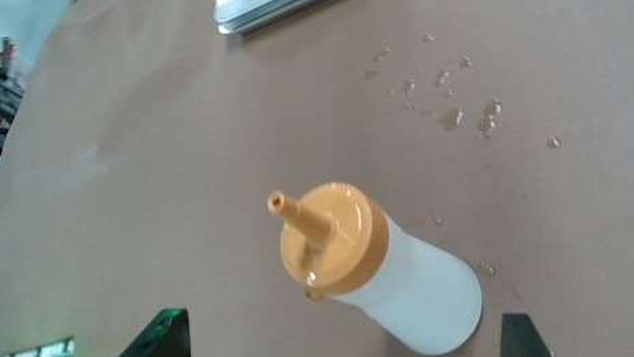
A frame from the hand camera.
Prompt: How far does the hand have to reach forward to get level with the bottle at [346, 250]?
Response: about 3.3 inches

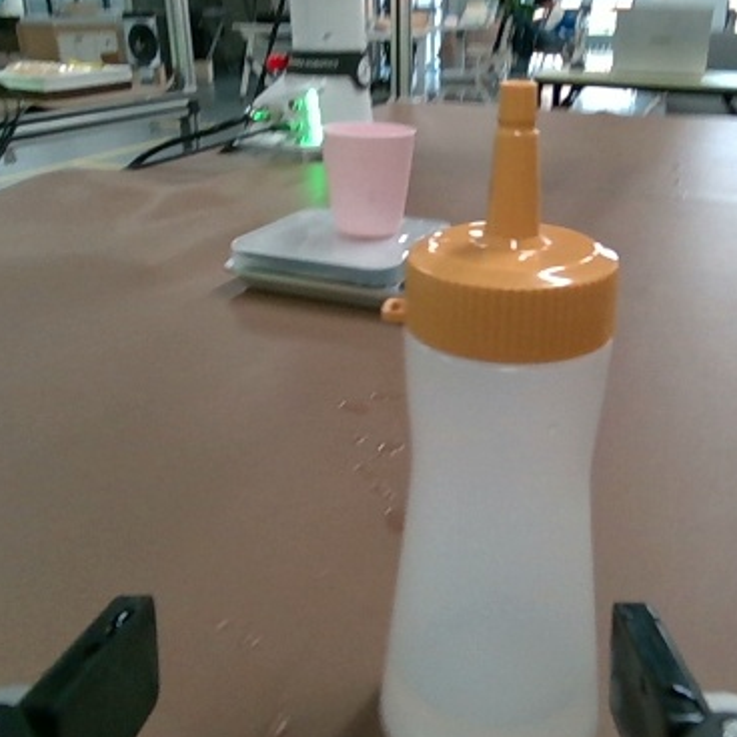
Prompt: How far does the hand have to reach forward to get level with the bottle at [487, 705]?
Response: about 2.0 inches

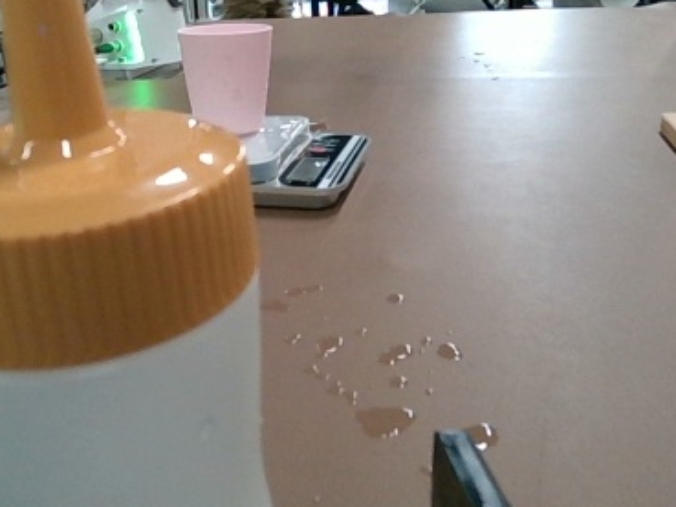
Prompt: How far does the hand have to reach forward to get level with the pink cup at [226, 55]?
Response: about 15.6 inches

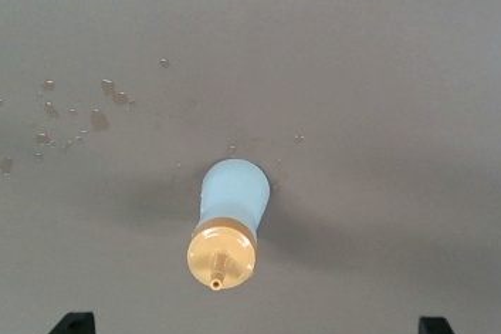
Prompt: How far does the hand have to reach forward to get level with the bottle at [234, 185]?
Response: about 14.1 inches

